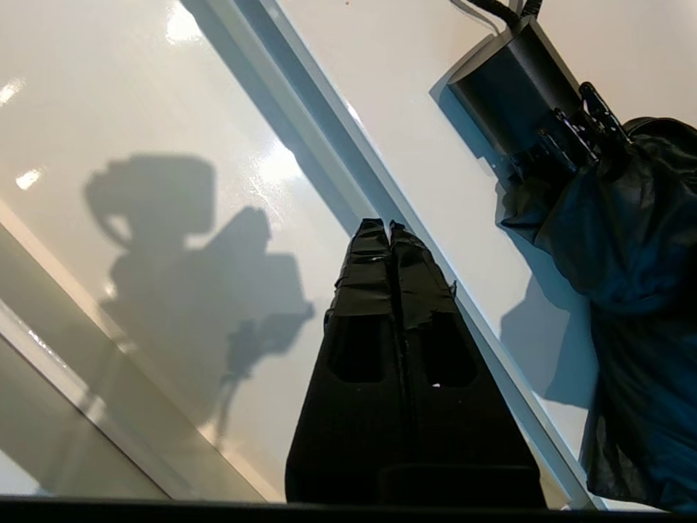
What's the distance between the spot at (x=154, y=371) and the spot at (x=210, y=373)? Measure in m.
0.036 m
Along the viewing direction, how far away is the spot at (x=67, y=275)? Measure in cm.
28.5 cm
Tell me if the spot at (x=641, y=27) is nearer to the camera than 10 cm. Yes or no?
No
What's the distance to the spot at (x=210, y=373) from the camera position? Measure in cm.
31.6 cm
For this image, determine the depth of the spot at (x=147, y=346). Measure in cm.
30.4 cm
